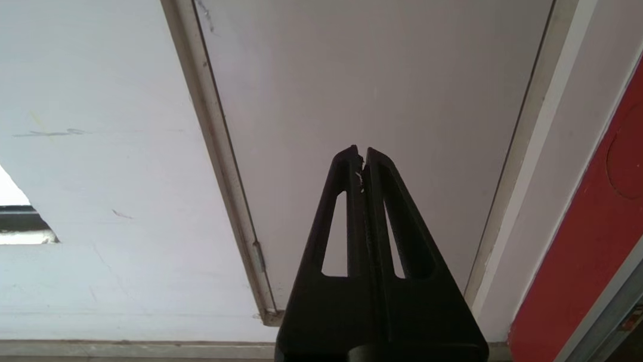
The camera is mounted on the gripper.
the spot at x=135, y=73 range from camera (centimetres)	59
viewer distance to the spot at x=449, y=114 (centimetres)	64
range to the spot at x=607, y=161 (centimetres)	60
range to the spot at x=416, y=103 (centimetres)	63
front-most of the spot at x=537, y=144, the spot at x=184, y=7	spot at x=184, y=7
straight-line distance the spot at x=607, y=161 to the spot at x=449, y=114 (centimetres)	25
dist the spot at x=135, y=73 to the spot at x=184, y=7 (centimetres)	13
